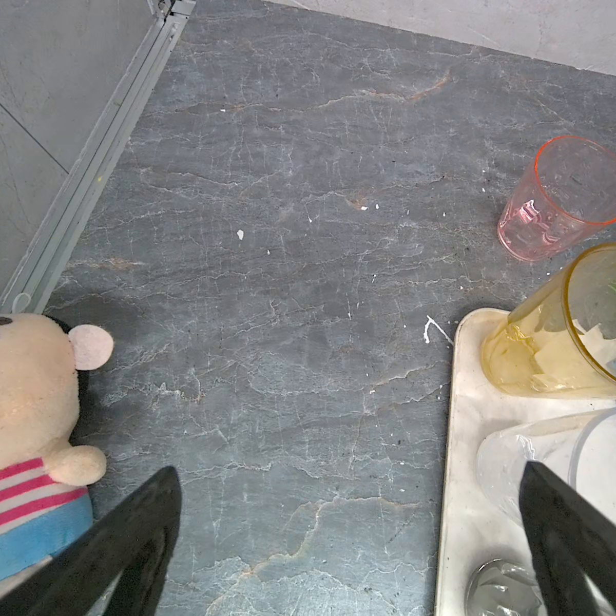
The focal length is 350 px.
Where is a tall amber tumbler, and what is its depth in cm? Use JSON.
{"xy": [608, 334], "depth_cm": 24.1}
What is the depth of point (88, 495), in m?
0.242
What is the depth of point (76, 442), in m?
0.275
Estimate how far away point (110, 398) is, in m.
0.288
